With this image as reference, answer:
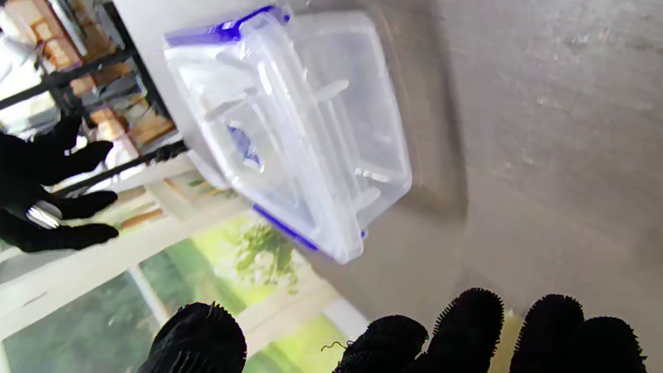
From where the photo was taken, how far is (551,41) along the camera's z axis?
151mm

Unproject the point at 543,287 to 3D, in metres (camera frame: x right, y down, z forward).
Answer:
(0.119, 0.057, 0.219)

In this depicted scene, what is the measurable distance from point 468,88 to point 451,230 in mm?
103

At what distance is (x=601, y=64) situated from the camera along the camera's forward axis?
0.140 metres

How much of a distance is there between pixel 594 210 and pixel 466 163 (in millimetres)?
70

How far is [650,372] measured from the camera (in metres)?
0.181

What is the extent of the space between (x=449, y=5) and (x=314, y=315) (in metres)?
0.457

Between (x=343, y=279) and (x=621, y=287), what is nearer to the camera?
(x=621, y=287)

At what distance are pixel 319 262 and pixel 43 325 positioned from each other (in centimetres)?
40.1

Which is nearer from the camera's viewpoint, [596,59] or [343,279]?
[596,59]

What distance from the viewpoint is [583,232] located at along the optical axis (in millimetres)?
179

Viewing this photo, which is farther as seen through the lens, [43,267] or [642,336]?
[43,267]

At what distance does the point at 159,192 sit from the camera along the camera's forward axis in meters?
0.884

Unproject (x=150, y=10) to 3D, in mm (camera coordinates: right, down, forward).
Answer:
(-245, -237, 607)

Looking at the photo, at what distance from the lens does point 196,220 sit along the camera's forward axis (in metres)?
0.782

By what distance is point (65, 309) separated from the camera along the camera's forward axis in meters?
0.623

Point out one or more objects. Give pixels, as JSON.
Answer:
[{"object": "clear container", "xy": [300, 126]}]

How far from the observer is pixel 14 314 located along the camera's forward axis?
0.625 meters
